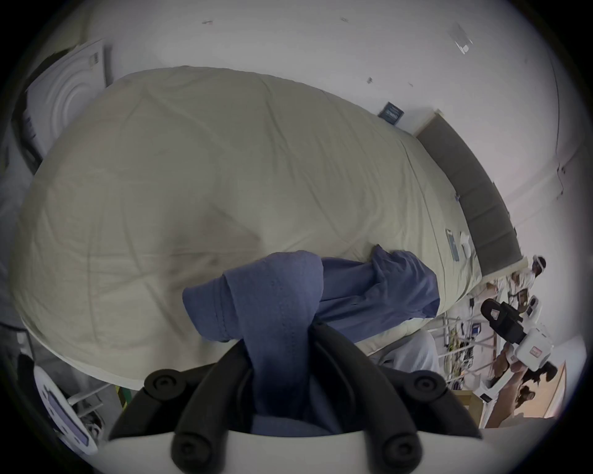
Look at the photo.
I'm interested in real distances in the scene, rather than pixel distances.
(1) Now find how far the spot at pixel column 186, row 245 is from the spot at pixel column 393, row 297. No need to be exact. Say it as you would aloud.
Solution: Thirty-three centimetres
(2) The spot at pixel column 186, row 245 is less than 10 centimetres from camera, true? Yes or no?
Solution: No
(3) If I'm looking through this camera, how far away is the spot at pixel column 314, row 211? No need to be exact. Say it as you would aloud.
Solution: Thirty-three centimetres
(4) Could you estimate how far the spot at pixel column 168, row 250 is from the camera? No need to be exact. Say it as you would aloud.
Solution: Twenty-one centimetres
